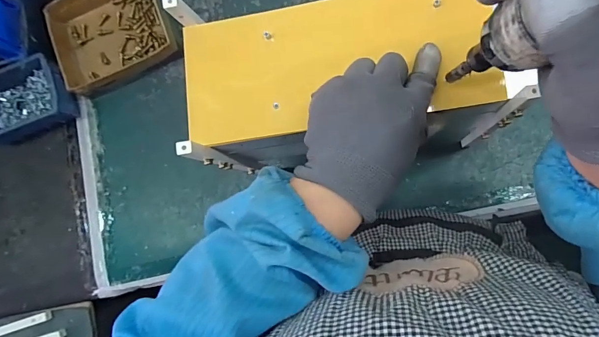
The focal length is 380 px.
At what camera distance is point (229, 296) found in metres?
0.264

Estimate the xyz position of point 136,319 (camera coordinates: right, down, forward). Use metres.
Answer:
(-0.115, 0.109, 0.296)

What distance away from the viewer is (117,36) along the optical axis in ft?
2.043

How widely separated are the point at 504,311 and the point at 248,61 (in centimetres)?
27.9

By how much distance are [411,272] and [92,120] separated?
0.543 meters

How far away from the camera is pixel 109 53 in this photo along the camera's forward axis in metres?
0.623

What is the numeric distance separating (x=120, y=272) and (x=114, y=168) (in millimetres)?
154

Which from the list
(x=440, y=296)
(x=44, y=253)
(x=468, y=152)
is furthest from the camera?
(x=44, y=253)

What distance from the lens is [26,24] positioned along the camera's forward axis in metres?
0.613

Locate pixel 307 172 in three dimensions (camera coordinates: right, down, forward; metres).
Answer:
(0.007, 0.003, 0.271)

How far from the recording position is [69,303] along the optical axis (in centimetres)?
61.8

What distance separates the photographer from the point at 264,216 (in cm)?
24.6

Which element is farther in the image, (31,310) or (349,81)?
(31,310)

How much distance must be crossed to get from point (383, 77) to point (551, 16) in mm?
141

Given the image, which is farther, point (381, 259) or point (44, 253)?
point (44, 253)

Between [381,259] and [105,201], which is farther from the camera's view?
[105,201]

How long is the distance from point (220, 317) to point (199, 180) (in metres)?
0.352

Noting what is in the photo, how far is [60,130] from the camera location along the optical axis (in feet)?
2.150

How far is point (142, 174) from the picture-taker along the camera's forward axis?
0.601 metres

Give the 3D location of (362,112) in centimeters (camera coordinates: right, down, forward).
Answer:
(4.4, -3.8, 25.4)

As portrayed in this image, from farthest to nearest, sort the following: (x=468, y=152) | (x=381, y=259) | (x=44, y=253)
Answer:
(x=44, y=253)
(x=468, y=152)
(x=381, y=259)

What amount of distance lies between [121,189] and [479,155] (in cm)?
51.7

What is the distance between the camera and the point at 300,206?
255 mm
